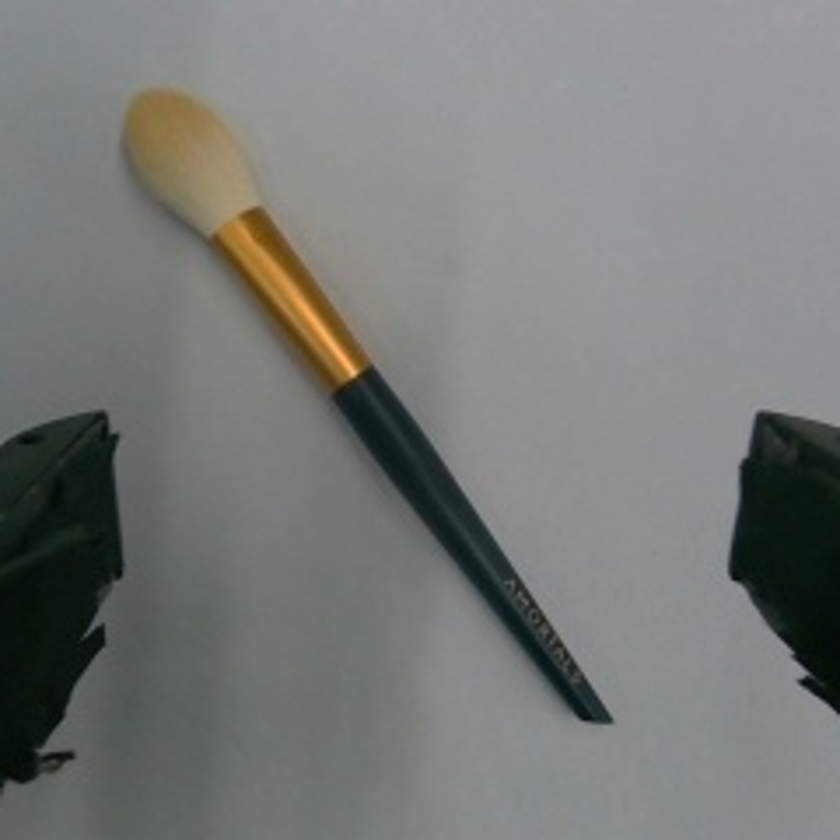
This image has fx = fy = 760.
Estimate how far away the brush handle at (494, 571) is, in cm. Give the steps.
Actual size ≈ 10.3 cm
Edges: (353, 383), (605, 719)
Apparent size = sqrt((605 - 353)^2 + (719 - 383)^2) = 420 px
Depth = focal length * actual size / apparent size = 760 * 10.3 / 420 = 18.6 cm
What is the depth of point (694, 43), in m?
0.203
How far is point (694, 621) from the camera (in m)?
0.194
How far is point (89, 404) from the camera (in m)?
0.180
